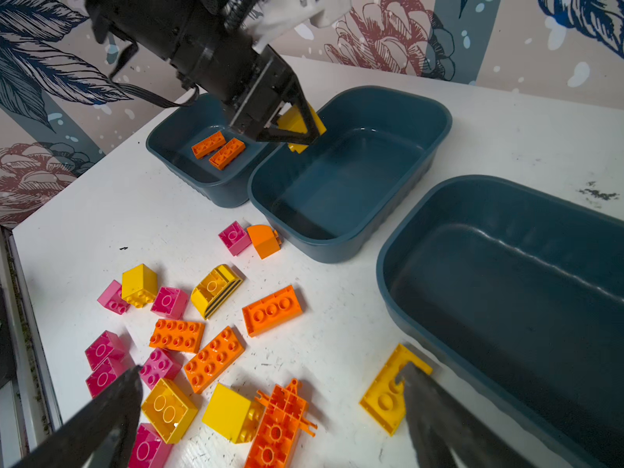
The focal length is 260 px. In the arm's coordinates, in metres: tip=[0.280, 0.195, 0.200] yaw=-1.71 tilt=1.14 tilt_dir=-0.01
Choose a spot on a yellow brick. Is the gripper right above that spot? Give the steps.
Yellow brick: pixel (234, 413)
Going straight down, the gripper lands at: (325, 419)
Gap right in the picture ≈ -0.077 m
Gap up in the picture ≈ 0.004 m
Picture right, in the arm's axes = (cos(yaw), sin(yaw)) = (cos(-1.71), sin(-1.71)) = (-0.139, -0.990)
Picture up, in the arm's axes = (-sin(yaw), cos(yaw)) = (0.990, -0.139)
Move = gap right × picture right + gap up × picture up = -0.077 × (-0.139, -0.990) + 0.004 × (0.990, -0.139) = (0.015, 0.076) m
Target = tip + move = (0.280, 0.195) + (0.015, 0.076) = (0.295, 0.271) m
Distance to move = √(0.015² + 0.076²) = 0.077 m
Lined up (within 0.02 m)? 0.077 ≥ 0.02, so no
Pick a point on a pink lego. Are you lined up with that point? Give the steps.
Pink lego: pixel (109, 299)
Going straight down, the gripper lands at: (325, 419)
Gap right in the picture ≈ -0.266 m
Gap up in the picture ≈ 0.127 m
Picture right, in the arm's axes = (cos(yaw), sin(yaw)) = (cos(-1.71), sin(-1.71)) = (-0.139, -0.990)
Picture up, in the arm's axes = (-sin(yaw), cos(yaw)) = (0.990, -0.139)
Move = gap right × picture right + gap up × picture up = -0.266 × (-0.139, -0.990) + 0.127 × (0.990, -0.139) = (0.163, 0.246) m
Target = tip + move = (0.280, 0.195) + (0.163, 0.246) = (0.443, 0.441) m
Distance to move = √(0.163² + 0.246²) = 0.295 m
Lined up (within 0.02 m)? 0.295 ≥ 0.02, so no
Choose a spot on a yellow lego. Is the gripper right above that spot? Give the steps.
Yellow lego: pixel (169, 408)
Going straight down, the gripper lands at: (325, 419)
Gap right in the picture ≈ -0.151 m
Gap up in the picture ≈ 0.010 m
Picture right, in the arm's axes = (cos(yaw), sin(yaw)) = (cos(-1.71), sin(-1.71)) = (-0.139, -0.990)
Picture up, in the arm's axes = (-sin(yaw), cos(yaw)) = (0.990, -0.139)
Move = gap right × picture right + gap up × picture up = -0.151 × (-0.139, -0.990) + 0.010 × (0.990, -0.139) = (0.031, 0.148) m
Target = tip + move = (0.280, 0.195) + (0.031, 0.148) = (0.311, 0.343) m
Distance to move = √(0.031² + 0.148²) = 0.151 m
Lined up (within 0.02 m)? 0.151 ≥ 0.02, so no
